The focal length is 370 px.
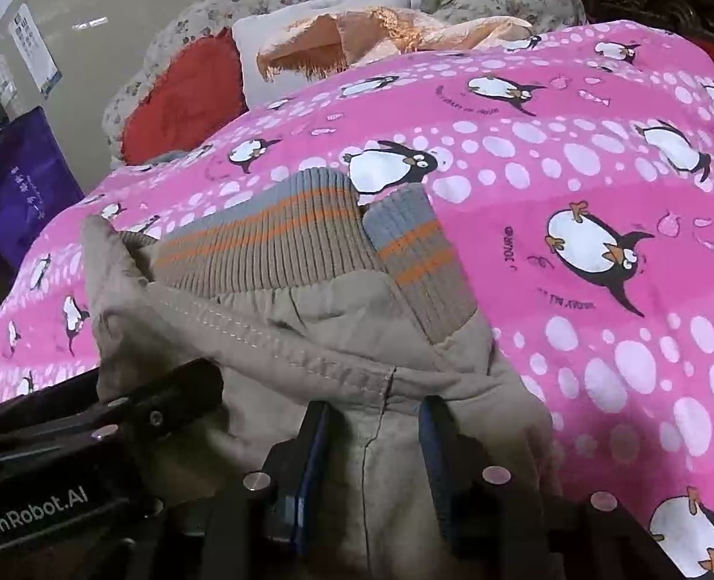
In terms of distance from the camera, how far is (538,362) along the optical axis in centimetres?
11.3

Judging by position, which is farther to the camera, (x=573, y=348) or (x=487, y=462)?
(x=573, y=348)

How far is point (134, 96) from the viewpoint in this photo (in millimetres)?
795

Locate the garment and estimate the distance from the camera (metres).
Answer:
(342, 338), 0.116 metres

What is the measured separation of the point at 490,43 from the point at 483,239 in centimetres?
43.3

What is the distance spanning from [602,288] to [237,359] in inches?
5.67

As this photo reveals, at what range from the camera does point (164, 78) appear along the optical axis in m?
0.661

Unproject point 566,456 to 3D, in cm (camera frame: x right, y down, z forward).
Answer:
(6.8, 5.3, 9.5)

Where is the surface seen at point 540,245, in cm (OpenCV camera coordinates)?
(7.8, -2.0, 14.1)

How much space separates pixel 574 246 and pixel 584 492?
3.96 inches

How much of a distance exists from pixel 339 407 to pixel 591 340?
9.3 cm

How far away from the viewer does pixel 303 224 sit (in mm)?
133

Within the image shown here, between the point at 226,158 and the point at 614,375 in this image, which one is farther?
the point at 226,158

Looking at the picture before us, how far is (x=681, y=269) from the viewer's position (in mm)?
110

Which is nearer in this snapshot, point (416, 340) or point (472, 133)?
point (416, 340)

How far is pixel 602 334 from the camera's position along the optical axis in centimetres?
11.2

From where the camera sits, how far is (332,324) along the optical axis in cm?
11.8

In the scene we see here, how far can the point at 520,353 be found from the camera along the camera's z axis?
11.7 centimetres
